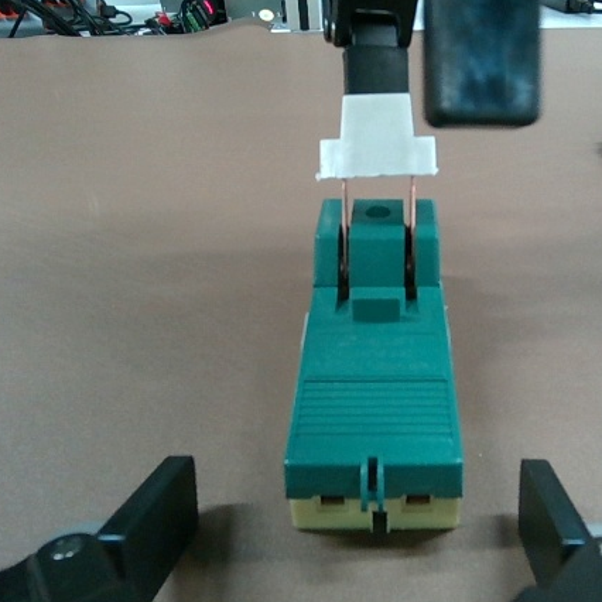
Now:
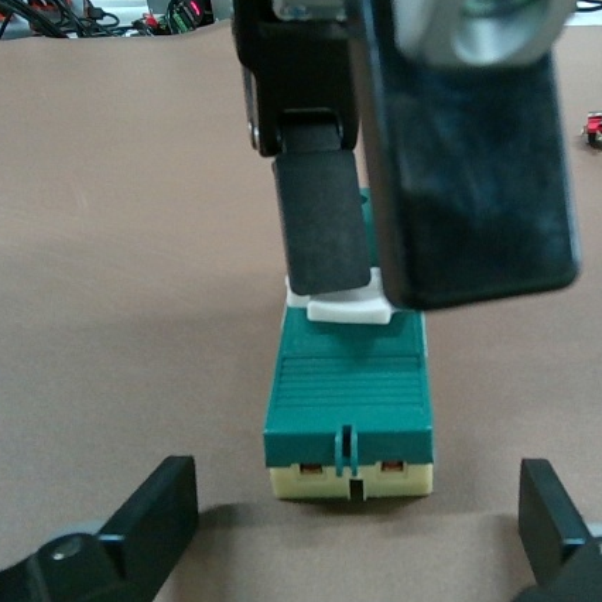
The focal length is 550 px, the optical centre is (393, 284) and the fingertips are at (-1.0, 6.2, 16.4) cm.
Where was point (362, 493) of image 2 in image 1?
[386, 526]
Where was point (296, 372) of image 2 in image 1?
[318, 397]
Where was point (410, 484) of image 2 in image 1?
[436, 517]
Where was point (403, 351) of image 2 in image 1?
[431, 375]
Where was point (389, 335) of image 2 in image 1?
[416, 357]
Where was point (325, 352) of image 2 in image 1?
[349, 375]
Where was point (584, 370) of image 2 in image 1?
out of view
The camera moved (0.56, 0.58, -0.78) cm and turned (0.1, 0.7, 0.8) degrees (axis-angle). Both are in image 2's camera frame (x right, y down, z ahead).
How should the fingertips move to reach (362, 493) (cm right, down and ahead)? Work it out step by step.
Match in image 1: (386, 526)
Lens distortion: small
Corrected for the turn = (386, 526) rotated by (-0.1, -0.7, -0.8) degrees = (383, 527)
Parallax in y = 527 − 493 = 34 px
Pixels from centre = 527 − 284 = 243 px
Depth = (focal length × move down − pixels from centre × move ahead) ÷ parallax = (550 × 0.58 − 243 × (-0.78)) ÷ 34 = (319 − (-189.54)) ÷ 34 = 508.54 ÷ 34 = 15.0 cm
Right of the camera = (x − centre x) × depth ÷ focal length = (362 − 393) × 15.0 ÷ 550 = -0.8 cm
Down from the camera = (y − centre y) × depth ÷ focal length = (493 − 284) × 15.0 ÷ 550 = 5.7 cm
Offset = (right, down, depth) − fingertips = (-0.8, 5.7, 15.0) − (-1.0, 6.2, 16.4) = (0.2, -0.5, -1.4) cm
Between the fingers? yes
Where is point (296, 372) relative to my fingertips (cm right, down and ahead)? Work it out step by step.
Match in image 1: (318, 397)
Lens distortion: small
Corrected for the turn = (318, 397) rotated by (-0.1, -0.7, -0.8) degrees = (313, 399)
Parallax in y = 399 − 372 = 27 px
Pixels from centre = 399 − 284 = 115 px
Depth = (focal length × move down − pixels from centre × move ahead) ÷ parallax = (550 × 0.58 − 115 × (-0.78)) ÷ 27 = (319 − (-89.7)) ÷ 27 = 408.7 ÷ 27 = 15.1 cm
Right of the camera = (x − centre x) × depth ÷ focal length = (296 − 393) × 15.1 ÷ 550 = -2.7 cm
Down from the camera = (y − centre y) × depth ÷ focal length = (372 − 284) × 15.1 ÷ 550 = 2.4 cm
Offset = (right, down, depth) − fingertips = (-2.7, 2.4, 15.1) − (-1.0, 6.2, 16.4) = (-1.7, -3.8, -1.3) cm
Between the fingers? no
